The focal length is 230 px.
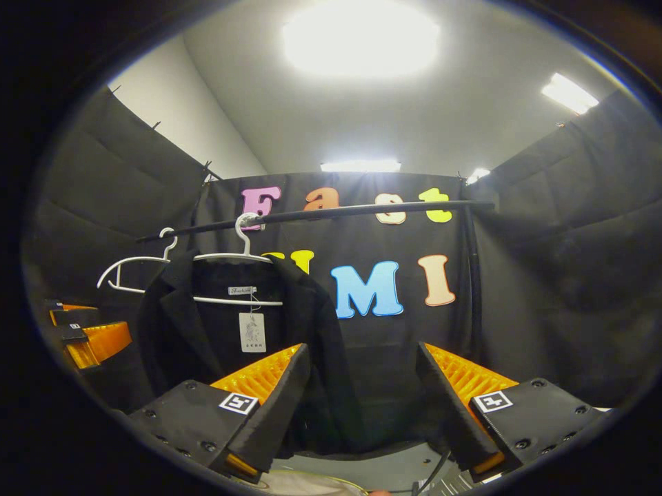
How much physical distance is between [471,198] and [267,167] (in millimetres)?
2921

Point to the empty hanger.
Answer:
(133, 270)

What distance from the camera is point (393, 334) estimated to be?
35.53 inches

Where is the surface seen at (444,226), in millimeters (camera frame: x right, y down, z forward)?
(590, -134, 1045)

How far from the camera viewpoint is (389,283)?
993 millimetres

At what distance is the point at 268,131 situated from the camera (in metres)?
2.34

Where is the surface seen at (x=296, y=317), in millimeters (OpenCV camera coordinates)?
(-66, 143, 383)

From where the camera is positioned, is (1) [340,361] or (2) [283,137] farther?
(2) [283,137]

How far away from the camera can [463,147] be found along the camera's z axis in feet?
7.41

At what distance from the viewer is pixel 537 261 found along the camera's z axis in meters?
0.57

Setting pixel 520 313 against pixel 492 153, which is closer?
pixel 520 313

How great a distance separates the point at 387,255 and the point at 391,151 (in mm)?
2207

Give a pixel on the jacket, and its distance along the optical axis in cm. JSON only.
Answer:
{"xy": [223, 331], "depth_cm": 35.2}

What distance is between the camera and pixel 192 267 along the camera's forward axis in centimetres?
31.9

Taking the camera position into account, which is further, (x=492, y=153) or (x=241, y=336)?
(x=492, y=153)

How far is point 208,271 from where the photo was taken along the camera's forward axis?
364 millimetres

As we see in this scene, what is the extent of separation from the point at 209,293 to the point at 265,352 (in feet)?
0.56

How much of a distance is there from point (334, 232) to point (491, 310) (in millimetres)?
876

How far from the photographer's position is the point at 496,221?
79.6 centimetres
